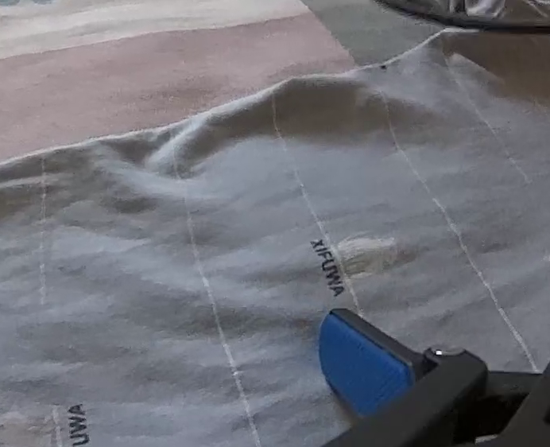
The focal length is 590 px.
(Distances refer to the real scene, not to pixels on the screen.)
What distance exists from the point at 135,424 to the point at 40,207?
7.6 cm

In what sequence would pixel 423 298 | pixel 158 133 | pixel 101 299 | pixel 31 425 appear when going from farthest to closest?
pixel 158 133 → pixel 423 298 → pixel 101 299 → pixel 31 425

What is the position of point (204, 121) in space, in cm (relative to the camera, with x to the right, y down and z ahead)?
(-2.5, -3.7, 21.1)

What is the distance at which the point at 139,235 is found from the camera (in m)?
0.175

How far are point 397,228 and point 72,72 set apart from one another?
142 millimetres

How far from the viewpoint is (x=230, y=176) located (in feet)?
0.649

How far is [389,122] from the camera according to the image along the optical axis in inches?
9.15

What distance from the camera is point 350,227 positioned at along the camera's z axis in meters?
0.193

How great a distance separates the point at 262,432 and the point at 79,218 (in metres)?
0.085

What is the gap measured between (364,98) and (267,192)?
6.8 centimetres

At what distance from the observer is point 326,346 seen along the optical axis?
0.152 meters

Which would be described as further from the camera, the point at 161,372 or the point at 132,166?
the point at 132,166

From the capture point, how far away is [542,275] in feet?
0.650

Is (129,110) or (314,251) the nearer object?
(314,251)

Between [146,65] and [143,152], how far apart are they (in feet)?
0.196

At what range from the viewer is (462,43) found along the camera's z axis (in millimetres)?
275

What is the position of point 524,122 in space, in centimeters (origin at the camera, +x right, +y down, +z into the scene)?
(11.9, -4.3, 25.8)

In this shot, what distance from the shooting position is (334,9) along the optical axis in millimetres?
298

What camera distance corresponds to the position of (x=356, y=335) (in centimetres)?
13.4

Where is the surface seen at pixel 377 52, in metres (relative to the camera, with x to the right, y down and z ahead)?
(0.051, -0.080, 0.275)

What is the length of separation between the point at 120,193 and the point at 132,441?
0.081m

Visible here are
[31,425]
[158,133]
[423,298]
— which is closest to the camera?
[31,425]

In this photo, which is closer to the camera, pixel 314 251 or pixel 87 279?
pixel 87 279
